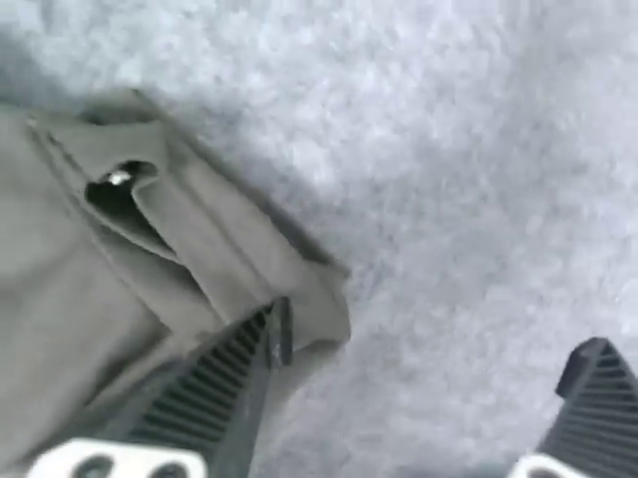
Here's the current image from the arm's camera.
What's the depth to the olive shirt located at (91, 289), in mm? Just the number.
151
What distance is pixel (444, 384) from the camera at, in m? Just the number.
0.215
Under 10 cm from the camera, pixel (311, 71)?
No
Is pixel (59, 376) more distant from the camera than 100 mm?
Yes
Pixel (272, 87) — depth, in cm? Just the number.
17.3
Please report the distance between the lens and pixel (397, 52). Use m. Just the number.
0.178
